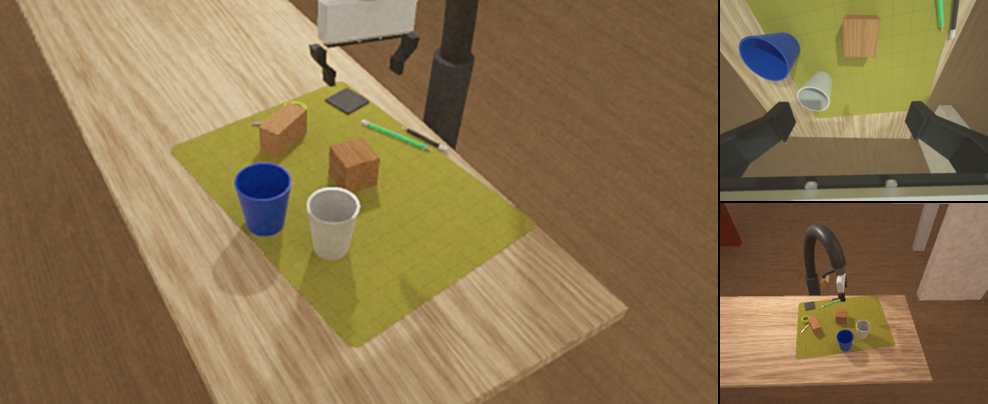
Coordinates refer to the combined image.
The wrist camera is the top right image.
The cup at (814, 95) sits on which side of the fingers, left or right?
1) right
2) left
2
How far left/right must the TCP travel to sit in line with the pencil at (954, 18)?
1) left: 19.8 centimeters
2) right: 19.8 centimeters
2
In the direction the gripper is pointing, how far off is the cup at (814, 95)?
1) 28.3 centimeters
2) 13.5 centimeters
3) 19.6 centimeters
3
